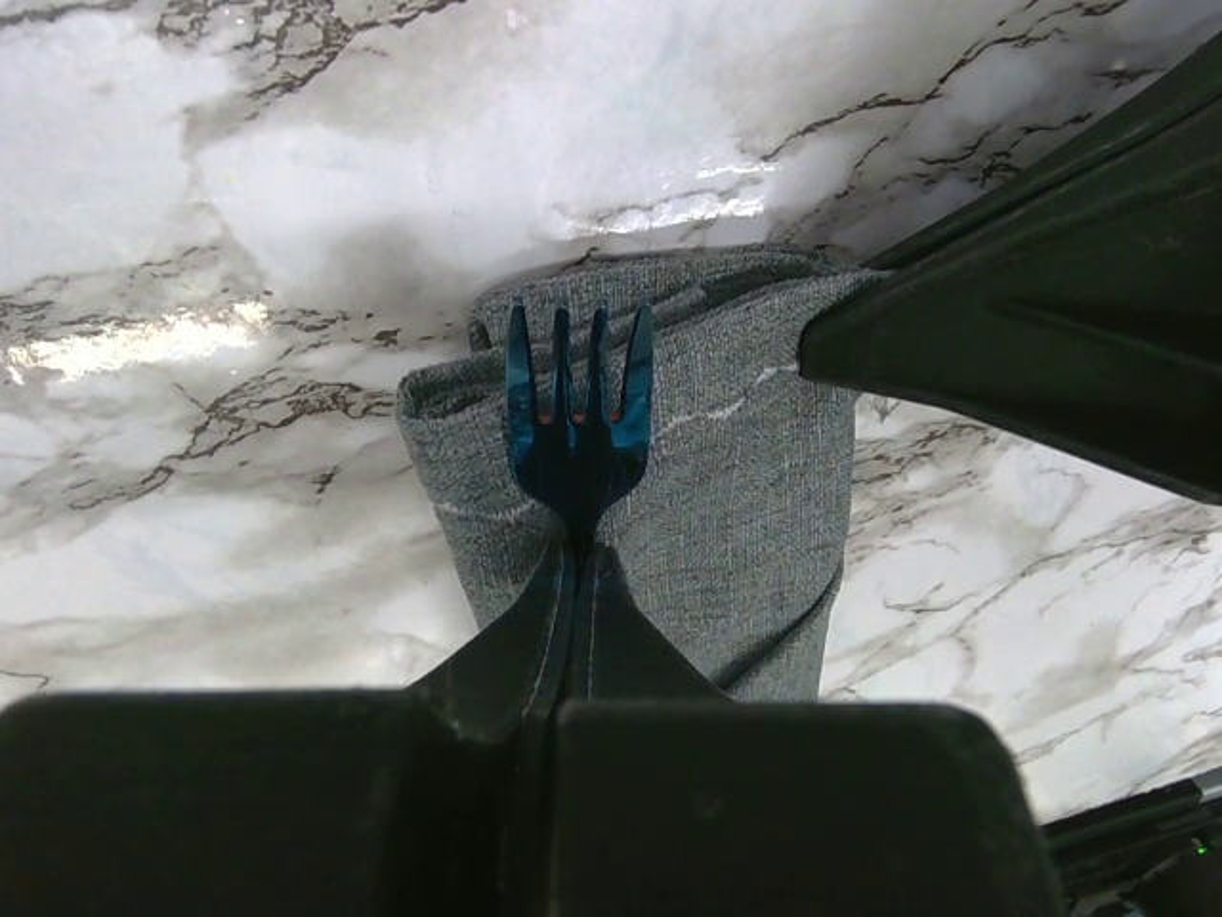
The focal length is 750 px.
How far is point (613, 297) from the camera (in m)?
0.141
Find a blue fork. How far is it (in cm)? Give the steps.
Location: (575, 459)
Opposite edges: (510, 431), (650, 431)
Size in the image = 650 − 510 = 140 px
Actual size ≈ 2.4 cm
Depth = focal length × actual size / size in the image = 750 × 2.4 / 140 = 12.9 cm
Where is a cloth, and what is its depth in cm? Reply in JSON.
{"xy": [732, 530], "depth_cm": 16.7}
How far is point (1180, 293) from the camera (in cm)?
11.9
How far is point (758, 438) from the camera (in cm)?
15.6
